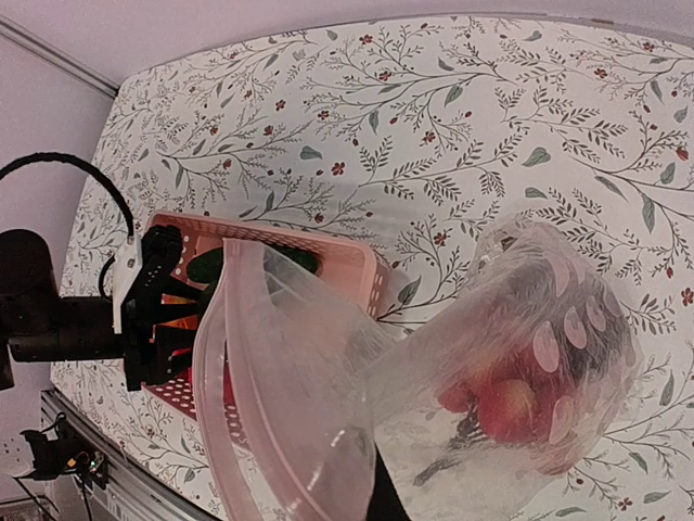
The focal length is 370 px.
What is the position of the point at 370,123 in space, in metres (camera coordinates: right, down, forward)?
(0.025, -0.156, 0.408)

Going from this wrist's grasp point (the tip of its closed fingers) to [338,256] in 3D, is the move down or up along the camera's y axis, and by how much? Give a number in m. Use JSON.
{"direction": "up", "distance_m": 0.055}

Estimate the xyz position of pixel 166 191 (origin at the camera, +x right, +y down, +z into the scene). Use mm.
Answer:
(-284, -105, 523)

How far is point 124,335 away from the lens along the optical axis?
260mm

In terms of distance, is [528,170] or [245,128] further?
[245,128]

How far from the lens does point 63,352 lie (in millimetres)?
236

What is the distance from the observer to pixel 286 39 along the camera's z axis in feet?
1.610

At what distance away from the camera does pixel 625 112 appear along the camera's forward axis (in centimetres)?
29.8

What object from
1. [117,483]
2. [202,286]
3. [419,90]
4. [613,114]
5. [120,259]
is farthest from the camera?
[117,483]

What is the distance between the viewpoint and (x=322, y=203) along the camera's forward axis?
41.1 centimetres

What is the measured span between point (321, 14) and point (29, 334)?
530 millimetres

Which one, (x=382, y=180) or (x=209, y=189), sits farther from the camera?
(x=209, y=189)

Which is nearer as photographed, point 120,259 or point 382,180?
point 120,259

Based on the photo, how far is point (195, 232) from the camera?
0.456m

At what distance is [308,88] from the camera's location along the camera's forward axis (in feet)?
1.486

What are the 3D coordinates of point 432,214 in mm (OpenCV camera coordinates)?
(83, -44, 362)

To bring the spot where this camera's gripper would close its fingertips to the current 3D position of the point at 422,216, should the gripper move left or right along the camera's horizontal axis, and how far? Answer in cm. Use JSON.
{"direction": "right", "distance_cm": 7.3}

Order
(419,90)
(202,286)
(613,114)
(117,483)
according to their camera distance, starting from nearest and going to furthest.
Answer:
(613,114)
(419,90)
(202,286)
(117,483)

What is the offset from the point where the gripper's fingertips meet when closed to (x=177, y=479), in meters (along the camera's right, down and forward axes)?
(-0.246, 0.261, 0.331)

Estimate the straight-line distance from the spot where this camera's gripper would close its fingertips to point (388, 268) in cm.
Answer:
28.1

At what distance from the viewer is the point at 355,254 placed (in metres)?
0.336

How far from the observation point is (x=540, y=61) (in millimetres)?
343

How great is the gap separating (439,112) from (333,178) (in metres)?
0.141

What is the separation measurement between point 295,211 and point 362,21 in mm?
295

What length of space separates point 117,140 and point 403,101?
22.94 inches

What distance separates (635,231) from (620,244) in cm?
2.2

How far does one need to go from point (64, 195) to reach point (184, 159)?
1.294 feet
